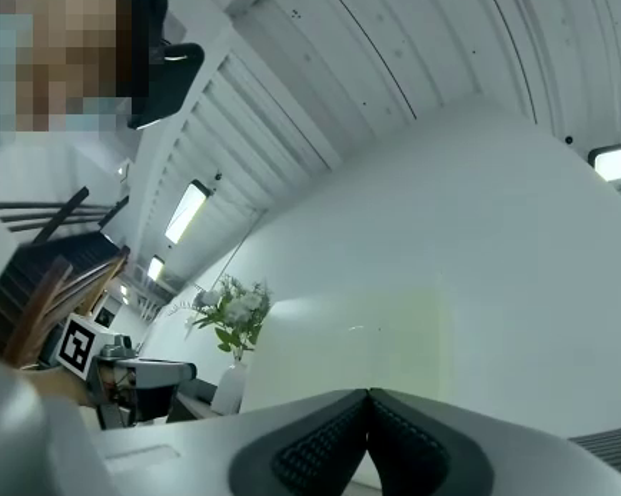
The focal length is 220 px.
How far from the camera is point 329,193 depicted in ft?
3.734

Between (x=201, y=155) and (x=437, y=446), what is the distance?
246.7cm

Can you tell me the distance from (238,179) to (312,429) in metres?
2.269

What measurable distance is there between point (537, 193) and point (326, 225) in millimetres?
685

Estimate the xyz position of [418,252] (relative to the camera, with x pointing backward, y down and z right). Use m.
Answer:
(-0.405, 0.004, 0.219)

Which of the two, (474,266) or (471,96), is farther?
(471,96)

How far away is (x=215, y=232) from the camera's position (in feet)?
9.100

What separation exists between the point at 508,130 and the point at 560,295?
63.3 cm

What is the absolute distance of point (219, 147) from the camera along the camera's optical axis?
1926mm

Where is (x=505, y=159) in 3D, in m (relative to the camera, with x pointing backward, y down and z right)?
(-0.403, -0.258, 0.479)

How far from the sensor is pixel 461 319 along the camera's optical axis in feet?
0.801

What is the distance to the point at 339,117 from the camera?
4.615 ft

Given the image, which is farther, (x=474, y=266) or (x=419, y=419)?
(x=474, y=266)

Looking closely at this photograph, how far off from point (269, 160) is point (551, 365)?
6.663 feet

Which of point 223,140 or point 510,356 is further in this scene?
point 223,140

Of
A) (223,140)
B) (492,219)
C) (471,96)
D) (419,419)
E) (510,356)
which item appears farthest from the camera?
(223,140)

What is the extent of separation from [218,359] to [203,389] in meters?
0.245

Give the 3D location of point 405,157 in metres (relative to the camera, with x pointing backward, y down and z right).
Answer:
(-0.825, -0.391, 0.375)

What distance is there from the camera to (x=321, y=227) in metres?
0.874

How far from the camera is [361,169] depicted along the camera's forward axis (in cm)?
108.7

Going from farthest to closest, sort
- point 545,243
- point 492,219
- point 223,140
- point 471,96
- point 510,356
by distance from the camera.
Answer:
point 223,140 → point 471,96 → point 492,219 → point 545,243 → point 510,356

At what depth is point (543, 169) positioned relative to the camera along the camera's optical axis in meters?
0.294

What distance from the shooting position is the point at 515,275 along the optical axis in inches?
8.69
